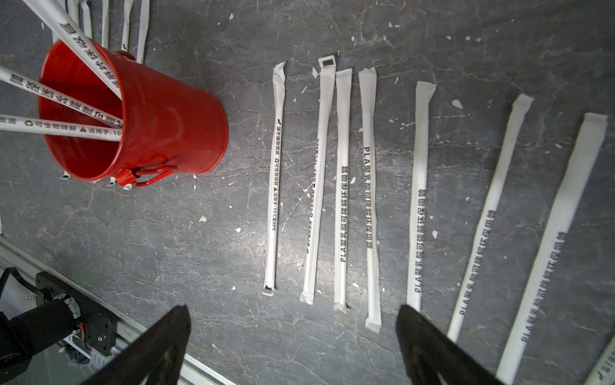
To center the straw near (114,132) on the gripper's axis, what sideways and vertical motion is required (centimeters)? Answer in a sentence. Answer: In the gripper's frame, pointing the fingers straight at the straw near (114,132) calls for a shift of 14.3 cm to the left and 5.2 cm up.
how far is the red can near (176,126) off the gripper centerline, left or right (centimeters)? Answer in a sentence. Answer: The left/right gap between the gripper fingers and the red can near (176,126) measures 10.3 cm to the left.
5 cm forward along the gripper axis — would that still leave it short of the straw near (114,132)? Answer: Yes
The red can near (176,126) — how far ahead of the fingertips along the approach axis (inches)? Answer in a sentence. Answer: For the fingertips to be even with the red can near (176,126), the arm must advance 4.8 in.
